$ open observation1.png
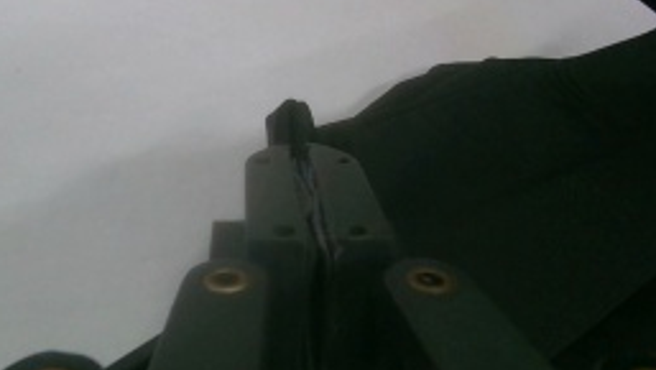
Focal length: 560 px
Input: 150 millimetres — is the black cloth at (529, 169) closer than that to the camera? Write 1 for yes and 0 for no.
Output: 0
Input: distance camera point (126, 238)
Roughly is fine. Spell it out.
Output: one hundred forty-four millimetres
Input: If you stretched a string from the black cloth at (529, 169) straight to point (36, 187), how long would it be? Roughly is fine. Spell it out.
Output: one hundred eighty millimetres
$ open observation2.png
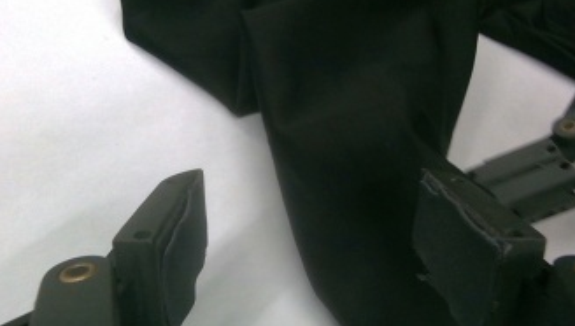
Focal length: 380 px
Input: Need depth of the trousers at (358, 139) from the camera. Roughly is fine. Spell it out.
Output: one hundred forty-nine millimetres
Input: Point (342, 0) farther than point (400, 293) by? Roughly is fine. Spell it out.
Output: sixty-eight millimetres
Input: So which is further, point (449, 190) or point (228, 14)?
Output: point (228, 14)
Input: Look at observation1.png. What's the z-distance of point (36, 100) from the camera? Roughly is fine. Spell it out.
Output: one hundred fifty-four millimetres
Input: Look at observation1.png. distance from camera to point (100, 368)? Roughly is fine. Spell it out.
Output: fifty-eight millimetres
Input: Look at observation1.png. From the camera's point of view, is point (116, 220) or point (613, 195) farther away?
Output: point (613, 195)
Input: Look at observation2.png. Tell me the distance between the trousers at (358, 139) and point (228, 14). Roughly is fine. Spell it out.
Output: ninety-six millimetres
